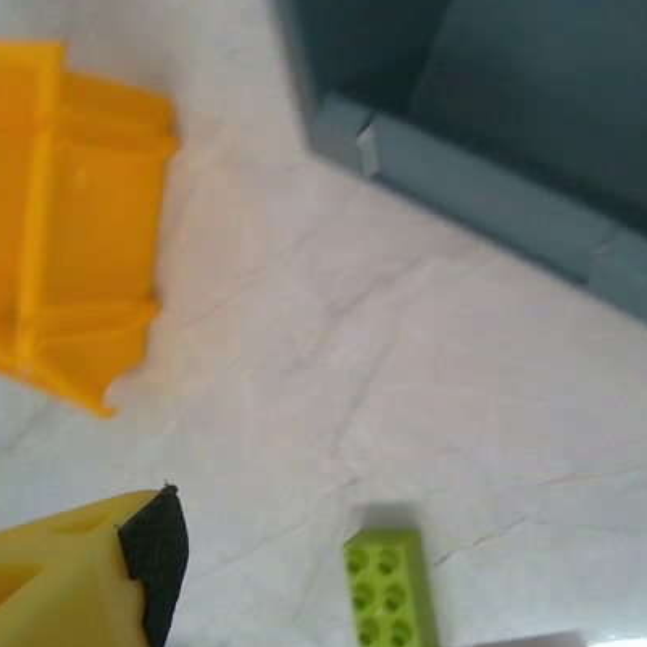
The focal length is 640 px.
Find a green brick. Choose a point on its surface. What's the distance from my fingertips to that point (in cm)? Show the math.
Where the fingertips would meet: at (423, 520), depth ≈ 9.3 cm
Green brick: at (391, 604), depth ≈ 27.9 cm
Forward = object depth - fingertip depth = 27.9 - 9.3 = 18.6 cm
Right of the fingertips ≈ -1.1 cm
Down from the fingertips ≈ 10.8 cm
Distance = √(forward² + right² + down²) = √(18.6² + (-1.1)² + 10.8²) = 21.5 cm
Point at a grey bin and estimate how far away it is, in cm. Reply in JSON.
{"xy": [583, 55], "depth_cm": 25.1}
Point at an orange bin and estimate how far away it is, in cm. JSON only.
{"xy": [34, 215], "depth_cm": 27.3}
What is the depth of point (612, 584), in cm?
25.7
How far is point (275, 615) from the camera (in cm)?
32.7
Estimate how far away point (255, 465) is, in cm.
32.8
